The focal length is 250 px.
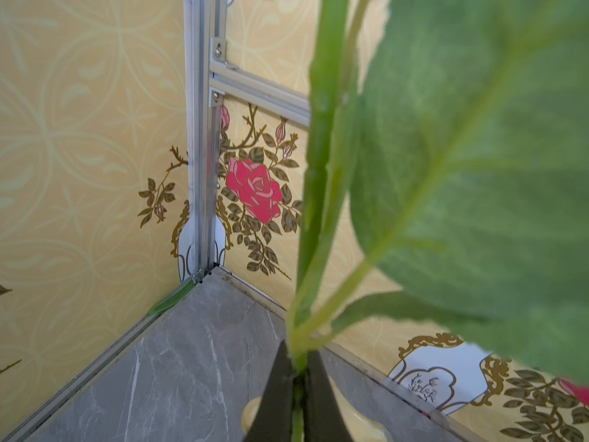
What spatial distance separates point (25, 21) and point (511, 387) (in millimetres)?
739

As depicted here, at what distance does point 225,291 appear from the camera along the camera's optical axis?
1.843 feet

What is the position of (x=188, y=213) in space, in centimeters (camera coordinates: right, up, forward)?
(-21.7, 1.6, 50.5)

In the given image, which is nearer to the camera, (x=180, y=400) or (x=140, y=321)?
(x=180, y=400)

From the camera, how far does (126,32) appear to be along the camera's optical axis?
26.7cm

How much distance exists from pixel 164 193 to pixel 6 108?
218mm

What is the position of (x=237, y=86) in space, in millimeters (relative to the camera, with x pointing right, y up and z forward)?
(-84, 186, 358)

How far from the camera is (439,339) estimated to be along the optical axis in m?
0.431

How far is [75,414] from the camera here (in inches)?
14.17

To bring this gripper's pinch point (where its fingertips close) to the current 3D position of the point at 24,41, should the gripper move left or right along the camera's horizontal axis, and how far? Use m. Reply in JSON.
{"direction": "left", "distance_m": 0.230}

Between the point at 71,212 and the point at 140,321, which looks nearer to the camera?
the point at 71,212

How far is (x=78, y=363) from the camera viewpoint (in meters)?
0.415

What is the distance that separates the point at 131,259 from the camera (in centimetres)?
42.3

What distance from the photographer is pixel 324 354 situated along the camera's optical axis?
1.693 ft

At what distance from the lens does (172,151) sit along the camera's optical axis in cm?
40.0

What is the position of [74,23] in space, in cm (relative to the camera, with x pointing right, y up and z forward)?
(-20.8, 17.5, 22.6)

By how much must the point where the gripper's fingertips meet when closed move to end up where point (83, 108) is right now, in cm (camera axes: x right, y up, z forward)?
(-23.0, 16.3, 16.8)

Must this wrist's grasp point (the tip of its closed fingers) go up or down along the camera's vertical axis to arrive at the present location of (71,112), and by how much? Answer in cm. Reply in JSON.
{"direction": "up", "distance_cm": 15.5}

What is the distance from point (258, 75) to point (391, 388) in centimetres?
58.4

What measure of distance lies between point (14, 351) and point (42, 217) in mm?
178

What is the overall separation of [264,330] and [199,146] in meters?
0.360

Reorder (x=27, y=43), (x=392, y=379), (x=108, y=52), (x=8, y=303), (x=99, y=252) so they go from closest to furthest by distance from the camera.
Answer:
(x=27, y=43), (x=108, y=52), (x=8, y=303), (x=99, y=252), (x=392, y=379)

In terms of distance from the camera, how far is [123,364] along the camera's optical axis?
416mm

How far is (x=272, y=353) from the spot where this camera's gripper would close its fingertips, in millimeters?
437

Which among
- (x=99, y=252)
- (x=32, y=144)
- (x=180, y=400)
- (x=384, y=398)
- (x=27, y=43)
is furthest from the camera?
(x=384, y=398)

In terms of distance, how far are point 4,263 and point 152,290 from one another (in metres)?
0.255

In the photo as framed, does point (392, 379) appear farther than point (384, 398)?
Yes
